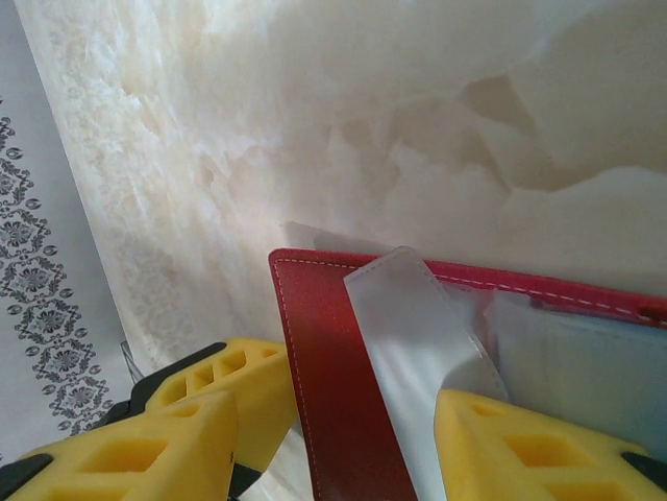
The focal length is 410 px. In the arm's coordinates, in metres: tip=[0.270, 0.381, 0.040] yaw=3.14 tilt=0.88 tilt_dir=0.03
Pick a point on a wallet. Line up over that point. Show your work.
Wallet: pixel (355, 459)
Where the gripper would land: (377, 382)
Error right in the image ≈ -0.010 m
Error up in the image ≈ -0.043 m
Image right, in the arm's axes = (cos(yaw), sin(yaw)) = (cos(3.14), sin(3.14)) = (-1.000, 0.002)
Image up, in the arm's axes = (-sin(yaw), cos(yaw)) = (-0.002, -1.000)
Move = error right × image right + error up × image up = -0.010 × (-1.000, 0.002) + (-0.043) × (-0.002, -1.000) = (0.010, 0.043) m
New position = tip + move = (0.270, 0.381) + (0.010, 0.043) = (0.280, 0.424) m
Length of the move = √(0.010² + 0.043²) = 0.044 m
Lined up before moving (within 0.02 m)? 0.044 ≥ 0.02, so no
